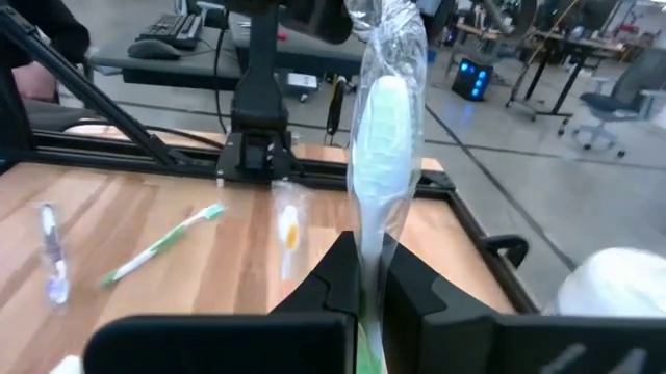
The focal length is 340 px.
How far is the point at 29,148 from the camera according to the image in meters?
0.53

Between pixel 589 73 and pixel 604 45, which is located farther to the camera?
pixel 589 73

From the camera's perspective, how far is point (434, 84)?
5.23 m

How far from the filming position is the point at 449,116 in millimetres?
4093

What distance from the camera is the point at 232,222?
49.6 centimetres

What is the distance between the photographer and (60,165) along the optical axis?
537 mm

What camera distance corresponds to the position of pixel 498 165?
3.15m

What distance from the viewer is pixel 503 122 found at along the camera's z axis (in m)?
4.30

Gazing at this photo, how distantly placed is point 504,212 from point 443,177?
2.07m

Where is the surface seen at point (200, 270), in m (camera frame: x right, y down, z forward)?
(-0.163, 0.101, 0.412)

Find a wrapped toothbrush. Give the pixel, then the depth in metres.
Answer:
(383,135), 0.082 metres

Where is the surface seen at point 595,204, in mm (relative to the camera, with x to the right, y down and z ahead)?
(2214, 131, 2823)

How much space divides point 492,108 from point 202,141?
4.95 metres

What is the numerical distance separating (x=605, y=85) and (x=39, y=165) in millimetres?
5685

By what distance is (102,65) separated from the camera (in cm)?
79.6

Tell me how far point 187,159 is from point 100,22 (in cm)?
416.7

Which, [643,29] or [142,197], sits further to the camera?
[643,29]
